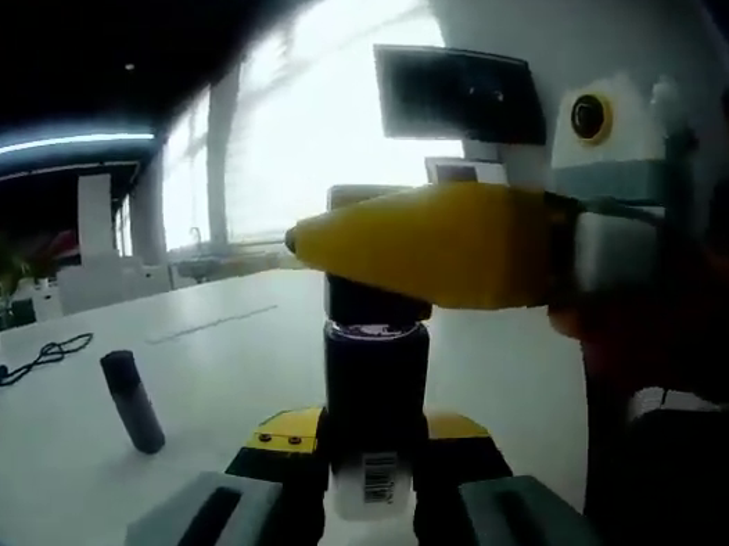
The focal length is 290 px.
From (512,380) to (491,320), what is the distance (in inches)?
7.49

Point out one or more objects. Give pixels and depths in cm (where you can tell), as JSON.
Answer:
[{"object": "black cable", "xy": [24, 366]}, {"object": "white desk", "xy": [225, 365], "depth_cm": 32.8}, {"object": "small dark cylindrical tube", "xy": [132, 402], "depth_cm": 14.6}]

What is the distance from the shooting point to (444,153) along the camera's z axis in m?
1.198

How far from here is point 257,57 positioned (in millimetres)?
1911

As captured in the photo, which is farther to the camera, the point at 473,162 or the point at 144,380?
the point at 473,162

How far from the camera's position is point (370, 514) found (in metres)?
0.095

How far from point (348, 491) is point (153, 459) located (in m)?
0.172

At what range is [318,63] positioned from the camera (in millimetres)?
1537

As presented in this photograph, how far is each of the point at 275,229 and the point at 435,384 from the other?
6.183 ft

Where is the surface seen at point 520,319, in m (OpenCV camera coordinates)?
(0.243, 0.071, 0.406)

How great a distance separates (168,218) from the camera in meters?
3.344

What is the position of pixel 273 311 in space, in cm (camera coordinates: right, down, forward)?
(-18.9, 7.9, 58.7)

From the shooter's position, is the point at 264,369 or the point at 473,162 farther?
the point at 473,162

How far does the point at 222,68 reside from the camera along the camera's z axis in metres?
2.268

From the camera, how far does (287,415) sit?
0.097 meters

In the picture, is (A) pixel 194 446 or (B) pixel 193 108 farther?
(B) pixel 193 108

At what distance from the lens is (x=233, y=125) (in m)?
2.165

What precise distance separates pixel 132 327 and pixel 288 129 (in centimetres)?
167.0
